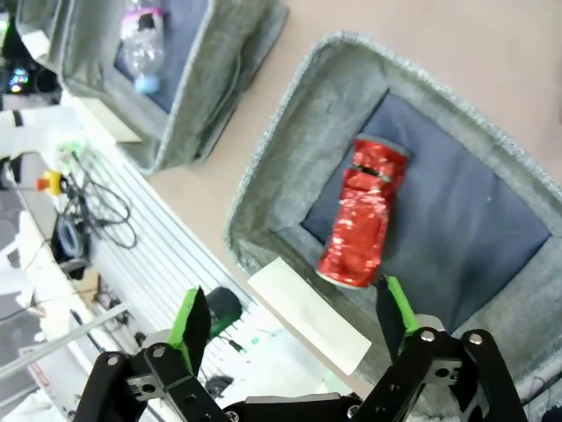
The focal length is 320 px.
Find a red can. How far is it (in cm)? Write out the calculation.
Location: (364, 214)
Opposite edges: (343, 286), (383, 144)
Size in the image = sqrt((383 - 343)**2 + (286 - 144)**2) = 148 px
Physical size ~ 12.3 cm
Distance = focal length * physical size / size in the image = 320 * 12.3 / 148 = 26.6 cm
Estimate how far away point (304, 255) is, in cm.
33.9
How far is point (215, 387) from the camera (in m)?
0.681
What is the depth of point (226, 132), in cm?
36.7
